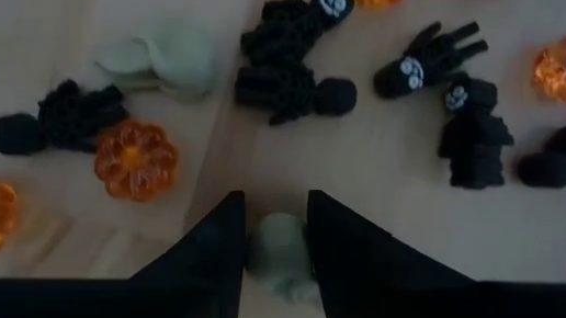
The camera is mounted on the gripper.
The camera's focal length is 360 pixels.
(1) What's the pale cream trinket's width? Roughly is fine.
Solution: 17 millimeters
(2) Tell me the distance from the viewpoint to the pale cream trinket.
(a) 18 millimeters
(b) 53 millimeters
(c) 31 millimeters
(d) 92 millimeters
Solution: d
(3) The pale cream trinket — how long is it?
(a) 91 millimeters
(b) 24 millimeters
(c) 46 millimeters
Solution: b
